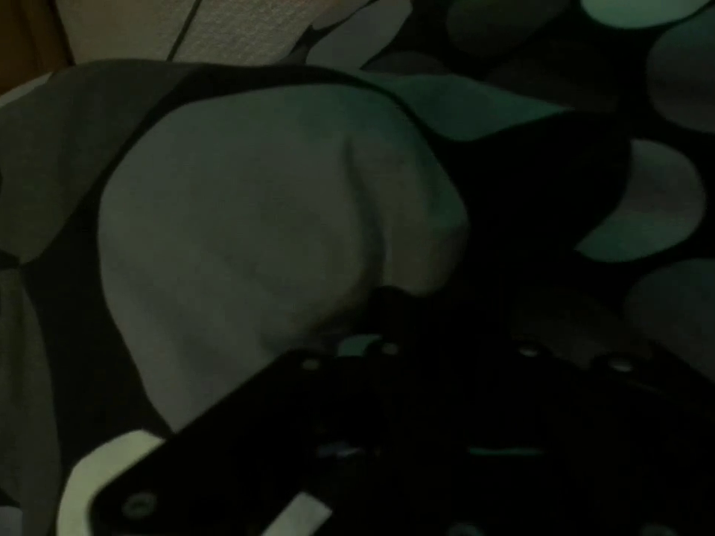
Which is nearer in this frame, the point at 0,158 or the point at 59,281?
the point at 59,281

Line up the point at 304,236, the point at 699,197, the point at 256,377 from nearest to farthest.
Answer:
the point at 256,377 < the point at 304,236 < the point at 699,197

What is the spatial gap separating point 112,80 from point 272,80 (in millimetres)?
68

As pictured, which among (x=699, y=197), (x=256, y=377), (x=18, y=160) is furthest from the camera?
(x=18, y=160)

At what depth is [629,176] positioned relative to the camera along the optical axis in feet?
0.571

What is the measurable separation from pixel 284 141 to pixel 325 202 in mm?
22

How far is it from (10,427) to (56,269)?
90 mm

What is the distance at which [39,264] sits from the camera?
18.5 cm

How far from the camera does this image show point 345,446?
0.405 feet

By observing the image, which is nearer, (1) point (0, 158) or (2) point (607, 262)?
(2) point (607, 262)

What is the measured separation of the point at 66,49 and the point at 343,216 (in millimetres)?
1295

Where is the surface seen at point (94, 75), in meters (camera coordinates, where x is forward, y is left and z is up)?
(0.198, 0.098, 0.072)

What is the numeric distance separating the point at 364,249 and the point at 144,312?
6.6cm

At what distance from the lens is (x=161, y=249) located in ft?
0.499

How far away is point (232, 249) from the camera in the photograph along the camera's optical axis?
148 mm

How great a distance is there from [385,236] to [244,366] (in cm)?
5.1

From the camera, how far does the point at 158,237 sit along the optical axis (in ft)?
0.501

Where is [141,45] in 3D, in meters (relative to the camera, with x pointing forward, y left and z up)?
(1.125, 0.455, 0.470)

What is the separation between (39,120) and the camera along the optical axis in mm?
209

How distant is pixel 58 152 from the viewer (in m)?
0.194

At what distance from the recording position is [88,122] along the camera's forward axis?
0.618 ft

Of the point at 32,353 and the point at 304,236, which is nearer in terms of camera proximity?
the point at 304,236

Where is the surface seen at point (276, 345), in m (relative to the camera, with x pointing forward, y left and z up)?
(0.143, 0.022, -0.021)
